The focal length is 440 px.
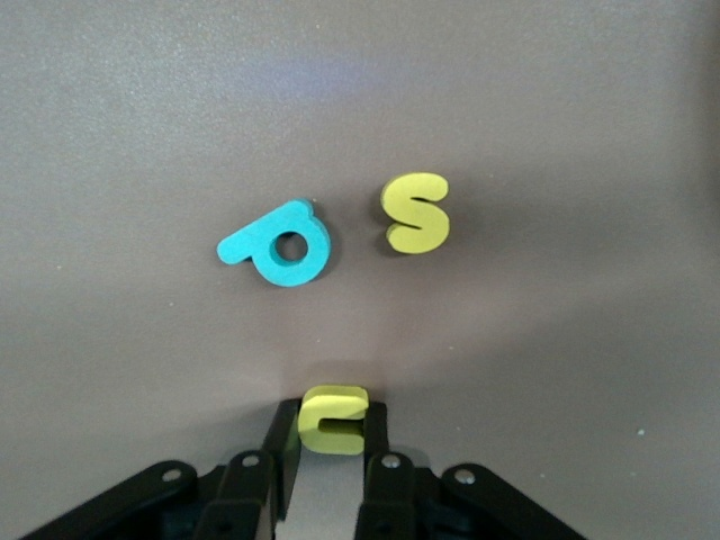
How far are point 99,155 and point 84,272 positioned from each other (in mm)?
39

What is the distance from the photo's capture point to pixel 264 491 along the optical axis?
0.106m

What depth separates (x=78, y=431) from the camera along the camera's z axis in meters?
0.159

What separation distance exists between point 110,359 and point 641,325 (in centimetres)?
18.7

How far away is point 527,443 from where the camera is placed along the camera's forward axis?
6.43 inches

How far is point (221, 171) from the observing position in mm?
137

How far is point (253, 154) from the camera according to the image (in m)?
0.136

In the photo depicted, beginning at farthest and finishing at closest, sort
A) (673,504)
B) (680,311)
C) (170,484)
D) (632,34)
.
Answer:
(673,504) > (680,311) > (632,34) > (170,484)

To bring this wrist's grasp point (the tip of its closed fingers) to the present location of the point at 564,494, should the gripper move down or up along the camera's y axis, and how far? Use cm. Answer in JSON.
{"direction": "down", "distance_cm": 2.8}

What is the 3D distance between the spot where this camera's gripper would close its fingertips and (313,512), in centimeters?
3.7

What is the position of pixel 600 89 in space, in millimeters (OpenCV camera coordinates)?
(73, -56, 132)

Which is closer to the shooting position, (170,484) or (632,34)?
(170,484)

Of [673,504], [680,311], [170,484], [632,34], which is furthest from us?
[673,504]

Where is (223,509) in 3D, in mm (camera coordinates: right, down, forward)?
(-30, 50, 92)

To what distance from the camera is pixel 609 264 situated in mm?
146

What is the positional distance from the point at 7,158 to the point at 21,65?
28 millimetres

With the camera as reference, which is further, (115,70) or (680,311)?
(680,311)

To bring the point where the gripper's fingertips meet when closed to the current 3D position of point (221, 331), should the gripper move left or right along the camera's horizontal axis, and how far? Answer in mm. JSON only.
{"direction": "left", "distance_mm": 38}

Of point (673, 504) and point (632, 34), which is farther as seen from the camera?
point (673, 504)

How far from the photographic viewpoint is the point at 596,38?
5.04 inches

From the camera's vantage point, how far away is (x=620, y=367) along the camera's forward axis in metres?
0.156

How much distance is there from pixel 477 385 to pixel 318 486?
7.3cm

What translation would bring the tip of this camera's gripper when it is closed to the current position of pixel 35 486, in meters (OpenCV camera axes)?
(-0.114, 0.022, 0.001)

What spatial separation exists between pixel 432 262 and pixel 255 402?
81mm

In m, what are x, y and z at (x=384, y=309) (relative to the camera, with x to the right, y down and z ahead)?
(0.007, 0.013, 0.149)

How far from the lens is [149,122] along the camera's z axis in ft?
0.435

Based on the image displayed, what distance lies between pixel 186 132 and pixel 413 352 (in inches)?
4.07
